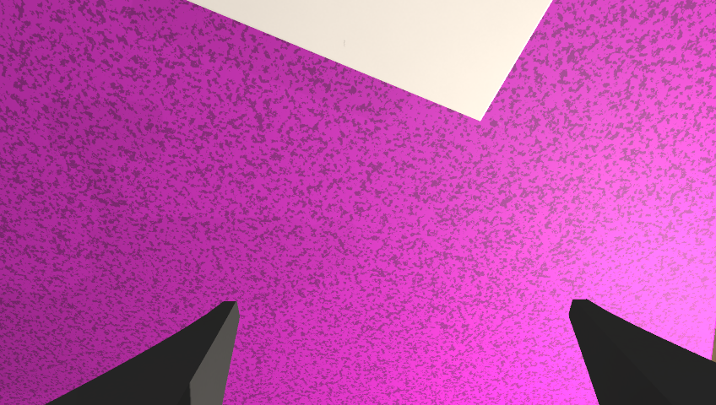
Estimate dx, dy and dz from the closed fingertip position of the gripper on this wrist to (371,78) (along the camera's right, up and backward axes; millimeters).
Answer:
(-6, 91, -106)

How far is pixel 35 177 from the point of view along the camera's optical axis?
0.273 meters

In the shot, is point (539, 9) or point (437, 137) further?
point (437, 137)

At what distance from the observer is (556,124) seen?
254 millimetres

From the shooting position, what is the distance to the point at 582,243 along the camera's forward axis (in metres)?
0.297

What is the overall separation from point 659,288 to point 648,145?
0.363 ft

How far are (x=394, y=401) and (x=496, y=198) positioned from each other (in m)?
0.196

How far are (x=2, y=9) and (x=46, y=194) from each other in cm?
10.2

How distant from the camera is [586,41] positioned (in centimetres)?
23.1

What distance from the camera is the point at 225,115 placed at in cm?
25.2

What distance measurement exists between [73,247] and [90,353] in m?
0.100

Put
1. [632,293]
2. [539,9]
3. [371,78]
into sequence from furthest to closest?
[632,293] > [371,78] > [539,9]

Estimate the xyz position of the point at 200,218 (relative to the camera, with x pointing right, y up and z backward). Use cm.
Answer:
(-9.3, -0.9, -28.8)

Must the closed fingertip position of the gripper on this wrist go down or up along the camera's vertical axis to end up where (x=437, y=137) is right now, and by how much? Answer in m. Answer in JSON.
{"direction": "up", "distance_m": 0.064}

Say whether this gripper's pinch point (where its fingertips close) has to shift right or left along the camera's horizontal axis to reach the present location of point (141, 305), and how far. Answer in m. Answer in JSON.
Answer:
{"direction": "left", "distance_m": 0.158}

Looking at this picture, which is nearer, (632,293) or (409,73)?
(409,73)

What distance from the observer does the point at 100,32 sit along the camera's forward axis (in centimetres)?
23.0

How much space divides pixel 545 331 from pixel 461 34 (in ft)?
0.819

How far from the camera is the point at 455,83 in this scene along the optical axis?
6.69 inches

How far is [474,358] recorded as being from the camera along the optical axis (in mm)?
355

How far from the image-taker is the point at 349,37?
16.2 centimetres

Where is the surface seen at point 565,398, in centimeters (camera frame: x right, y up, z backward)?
(16.2, -15.4, -38.1)

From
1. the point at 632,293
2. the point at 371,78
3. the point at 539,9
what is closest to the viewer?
the point at 539,9

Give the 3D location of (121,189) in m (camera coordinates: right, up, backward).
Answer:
(-0.135, 0.007, -0.277)

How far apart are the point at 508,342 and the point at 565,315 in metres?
0.043

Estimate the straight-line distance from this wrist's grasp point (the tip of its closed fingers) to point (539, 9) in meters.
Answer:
0.104

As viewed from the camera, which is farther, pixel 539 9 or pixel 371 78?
pixel 371 78
